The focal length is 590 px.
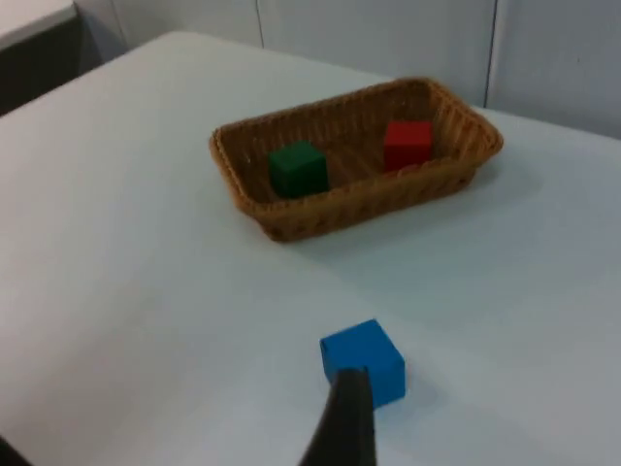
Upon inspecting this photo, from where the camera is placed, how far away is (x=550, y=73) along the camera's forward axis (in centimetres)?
74.3

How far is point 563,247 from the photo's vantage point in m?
0.58

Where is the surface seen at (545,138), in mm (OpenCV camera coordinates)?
(287, -136, 726)

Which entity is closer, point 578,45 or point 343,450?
point 343,450

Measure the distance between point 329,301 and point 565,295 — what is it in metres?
0.21

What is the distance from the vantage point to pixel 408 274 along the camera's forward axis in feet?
1.88

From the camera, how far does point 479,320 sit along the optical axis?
0.52 m

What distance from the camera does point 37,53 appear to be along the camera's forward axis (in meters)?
1.27

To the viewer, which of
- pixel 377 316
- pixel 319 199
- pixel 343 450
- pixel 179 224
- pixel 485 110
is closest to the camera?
pixel 343 450

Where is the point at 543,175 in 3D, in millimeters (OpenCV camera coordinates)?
(264, -84, 671)

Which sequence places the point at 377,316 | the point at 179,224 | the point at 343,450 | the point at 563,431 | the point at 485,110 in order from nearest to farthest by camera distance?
the point at 343,450, the point at 563,431, the point at 377,316, the point at 179,224, the point at 485,110

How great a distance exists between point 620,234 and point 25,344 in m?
0.58

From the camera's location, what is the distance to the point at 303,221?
59.6cm

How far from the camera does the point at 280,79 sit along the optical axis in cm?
91.9

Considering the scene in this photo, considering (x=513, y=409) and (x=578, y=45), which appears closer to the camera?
(x=513, y=409)

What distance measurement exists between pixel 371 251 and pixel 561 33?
365 millimetres

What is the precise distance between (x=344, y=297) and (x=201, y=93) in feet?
1.62

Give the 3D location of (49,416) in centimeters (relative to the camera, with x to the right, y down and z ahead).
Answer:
(-21.4, 13.7, 49.1)

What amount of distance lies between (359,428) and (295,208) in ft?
1.57

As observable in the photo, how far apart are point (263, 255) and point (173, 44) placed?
0.61 metres

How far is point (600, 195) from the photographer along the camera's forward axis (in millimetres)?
634

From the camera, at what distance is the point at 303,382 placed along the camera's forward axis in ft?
1.60

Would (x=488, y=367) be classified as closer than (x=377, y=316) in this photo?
Yes
